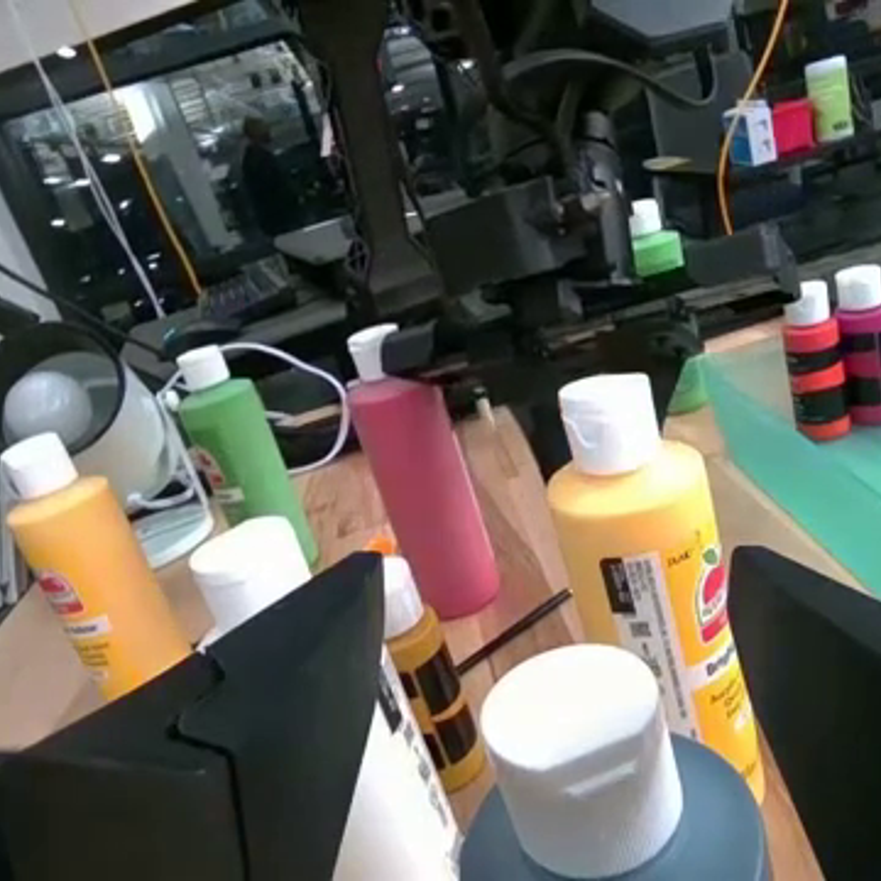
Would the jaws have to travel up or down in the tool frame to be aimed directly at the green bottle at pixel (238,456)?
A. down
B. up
A
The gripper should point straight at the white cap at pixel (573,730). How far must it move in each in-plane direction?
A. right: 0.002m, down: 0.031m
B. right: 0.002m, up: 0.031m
A
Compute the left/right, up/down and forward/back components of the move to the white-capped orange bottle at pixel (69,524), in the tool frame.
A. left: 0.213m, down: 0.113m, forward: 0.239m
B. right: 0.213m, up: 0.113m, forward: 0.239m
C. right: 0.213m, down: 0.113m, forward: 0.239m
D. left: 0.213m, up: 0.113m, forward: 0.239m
A
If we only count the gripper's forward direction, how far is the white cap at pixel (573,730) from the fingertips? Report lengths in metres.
0.005m
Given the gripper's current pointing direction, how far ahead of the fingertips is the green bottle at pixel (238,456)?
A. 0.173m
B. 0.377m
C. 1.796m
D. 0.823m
B
